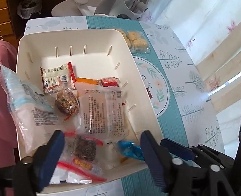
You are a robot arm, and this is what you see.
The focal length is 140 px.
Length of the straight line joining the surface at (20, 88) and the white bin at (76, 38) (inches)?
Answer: approximately 8.2in
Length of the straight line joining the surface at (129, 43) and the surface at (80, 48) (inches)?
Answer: approximately 6.3in
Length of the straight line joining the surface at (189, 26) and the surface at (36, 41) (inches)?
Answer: approximately 24.8in
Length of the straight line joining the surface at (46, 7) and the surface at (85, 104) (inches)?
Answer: approximately 60.1in
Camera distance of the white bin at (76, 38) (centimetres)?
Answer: approximately 31.1cm
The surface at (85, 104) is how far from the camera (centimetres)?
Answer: approximately 25.3cm
